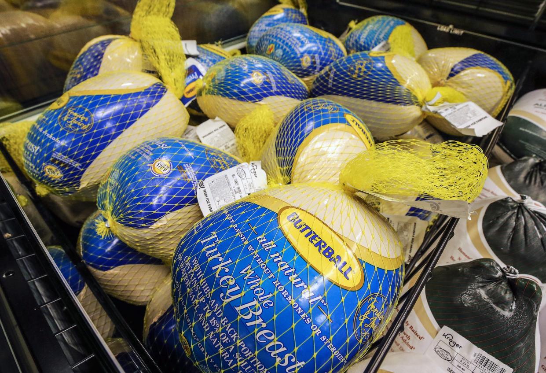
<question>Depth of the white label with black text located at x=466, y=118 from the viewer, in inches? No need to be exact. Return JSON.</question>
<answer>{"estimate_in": 24}</answer>
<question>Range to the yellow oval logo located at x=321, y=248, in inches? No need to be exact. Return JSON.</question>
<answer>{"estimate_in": 14}</answer>
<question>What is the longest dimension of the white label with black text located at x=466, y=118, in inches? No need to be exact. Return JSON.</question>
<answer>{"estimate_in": 5}</answer>
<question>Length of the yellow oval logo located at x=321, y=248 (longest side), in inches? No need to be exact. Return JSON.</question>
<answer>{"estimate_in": 4}</answer>
